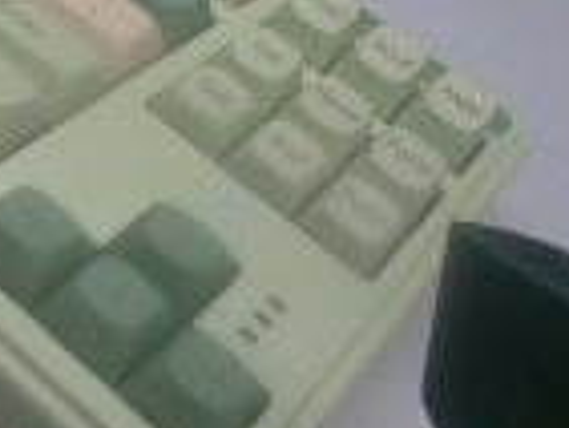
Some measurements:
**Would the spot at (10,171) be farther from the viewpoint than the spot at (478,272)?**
yes

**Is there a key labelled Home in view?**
Yes, one of the keys is labelled Home.

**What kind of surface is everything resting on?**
It is a plain, pale surface with a greyish-lavender tint.

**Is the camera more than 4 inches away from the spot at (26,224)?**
yes

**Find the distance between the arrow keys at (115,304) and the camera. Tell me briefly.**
The camera sees the arrow keys at (115,304) at a depth of 5.5 inches.

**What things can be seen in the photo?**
A green keyboard and a dark gripper finger.

